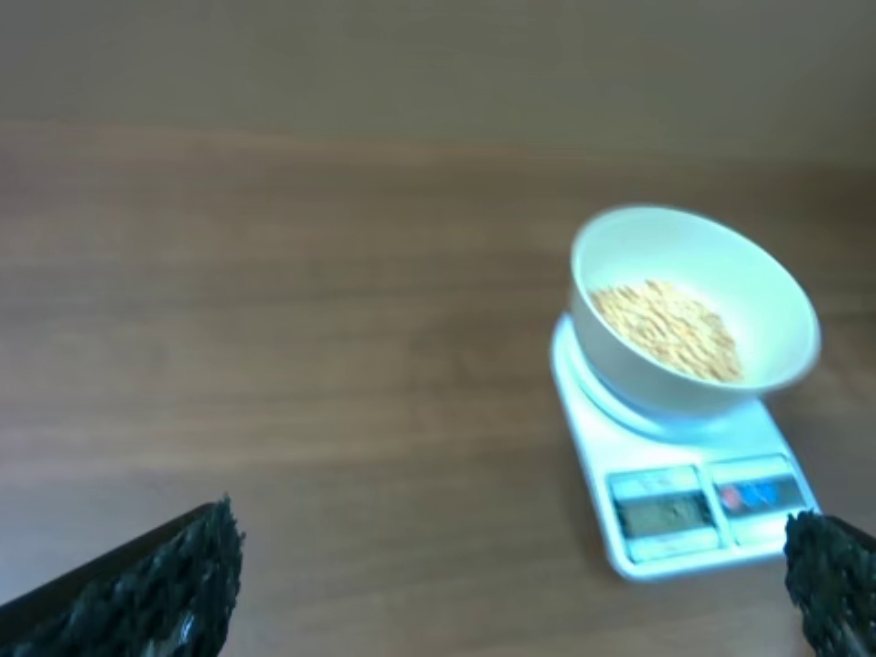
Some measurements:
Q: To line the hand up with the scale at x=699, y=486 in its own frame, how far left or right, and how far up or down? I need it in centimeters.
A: To line the gripper up with the scale at x=699, y=486 in its own frame, it should move 11.0 centimetres to the right and 18.6 centimetres down.
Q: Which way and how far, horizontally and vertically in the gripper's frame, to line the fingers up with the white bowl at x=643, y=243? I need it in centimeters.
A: Go 8.6 centimetres to the right and 6.7 centimetres down.
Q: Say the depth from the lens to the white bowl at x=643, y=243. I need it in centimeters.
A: That's 44.9 centimetres.
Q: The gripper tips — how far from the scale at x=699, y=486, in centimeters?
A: I'd put it at 31.3 centimetres.
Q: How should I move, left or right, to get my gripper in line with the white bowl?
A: Right!
